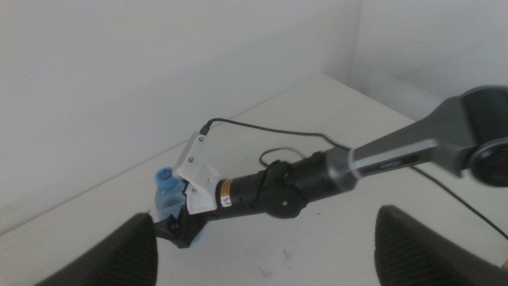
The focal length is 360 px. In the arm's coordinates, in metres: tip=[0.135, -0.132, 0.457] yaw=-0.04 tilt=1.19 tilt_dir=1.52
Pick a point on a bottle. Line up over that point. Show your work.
Bottle: pixel (165, 195)
Where the gripper would land: below the image
Error right in the image ~ -0.129 m
Error up in the image ~ 0.263 m
Image right, in the arm's axes = (cos(yaw), sin(yaw)) = (cos(-0.04), sin(-0.04)) = (0.999, -0.040)
Image up, in the arm's axes = (-sin(yaw), cos(yaw)) = (0.040, 0.999)
Move = error right * image right + error up * image up = -0.129 * (0.999, -0.040) + 0.263 * (0.040, 0.999) = (-0.118, 0.268) m
New position = tip + move = (0.135, -0.132) + (-0.118, 0.268) = (0.017, 0.136) m
Length of the move = sqrt((-0.118)**2 + 0.268**2) = 0.293 m
Lined up before moving (within 0.02 m)? 0.293 >= 0.02, so no
